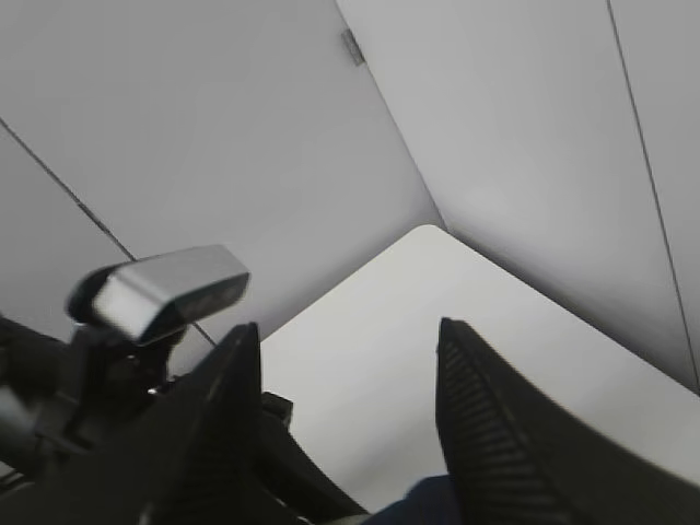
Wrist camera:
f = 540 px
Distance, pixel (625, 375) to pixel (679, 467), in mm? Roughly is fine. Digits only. 88
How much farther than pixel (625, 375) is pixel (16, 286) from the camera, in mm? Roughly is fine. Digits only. 195
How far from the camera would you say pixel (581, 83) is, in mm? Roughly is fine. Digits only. 361
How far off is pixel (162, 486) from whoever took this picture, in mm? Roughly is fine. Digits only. 62
